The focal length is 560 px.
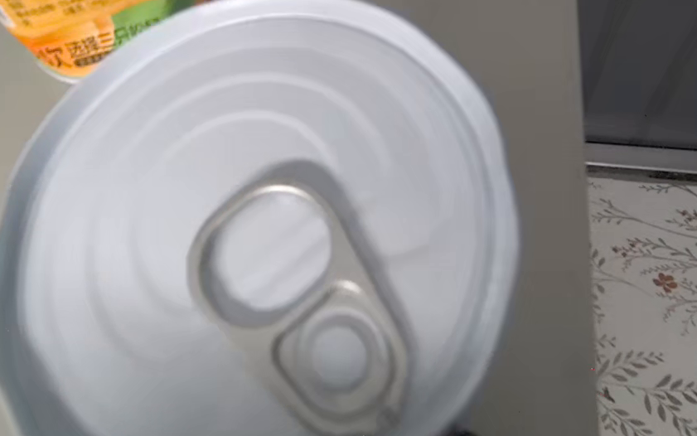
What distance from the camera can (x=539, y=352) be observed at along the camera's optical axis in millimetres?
126

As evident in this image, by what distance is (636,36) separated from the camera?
0.425 meters

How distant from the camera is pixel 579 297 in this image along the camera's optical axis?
0.130m

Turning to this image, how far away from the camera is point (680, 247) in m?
0.487

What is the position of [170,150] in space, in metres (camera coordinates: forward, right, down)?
(0.090, -0.030, -0.011)

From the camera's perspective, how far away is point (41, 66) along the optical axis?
175mm

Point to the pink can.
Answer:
(251,263)

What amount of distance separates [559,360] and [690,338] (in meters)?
0.400

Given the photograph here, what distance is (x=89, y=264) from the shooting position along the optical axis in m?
0.084

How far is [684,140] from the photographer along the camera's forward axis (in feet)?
1.734

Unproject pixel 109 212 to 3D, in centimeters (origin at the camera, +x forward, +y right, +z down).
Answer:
(8.7, -3.9, -0.1)

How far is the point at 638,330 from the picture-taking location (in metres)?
0.467
